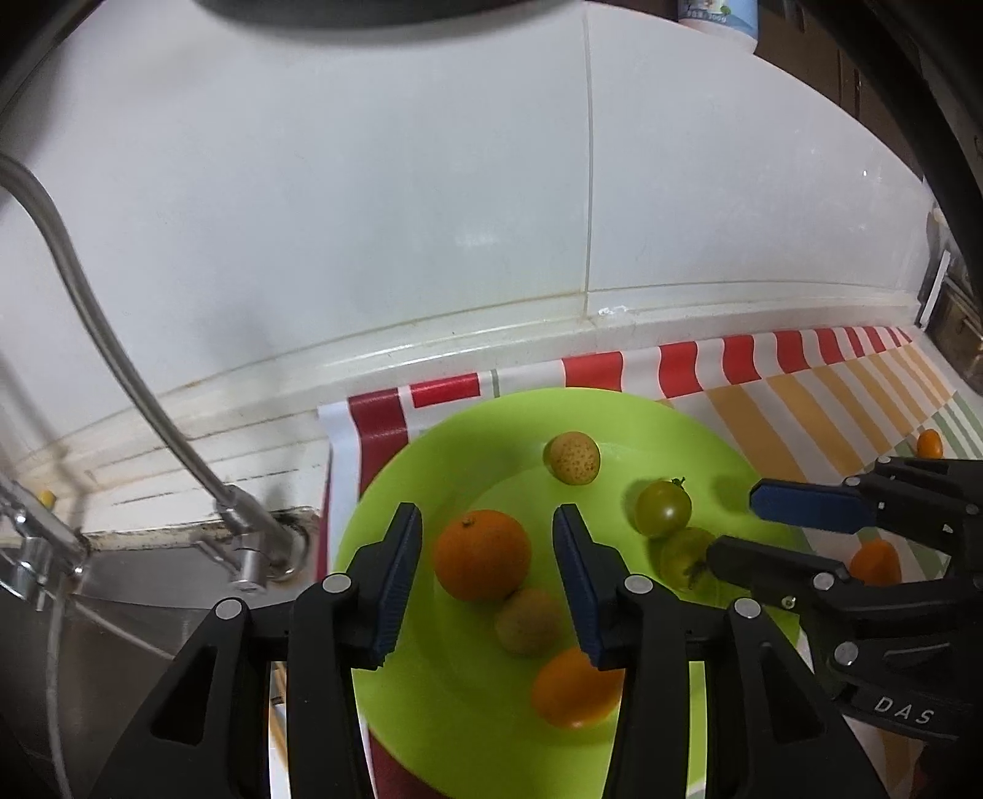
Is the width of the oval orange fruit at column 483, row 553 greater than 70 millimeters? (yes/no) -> no
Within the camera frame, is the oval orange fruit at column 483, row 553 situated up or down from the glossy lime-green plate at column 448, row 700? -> up
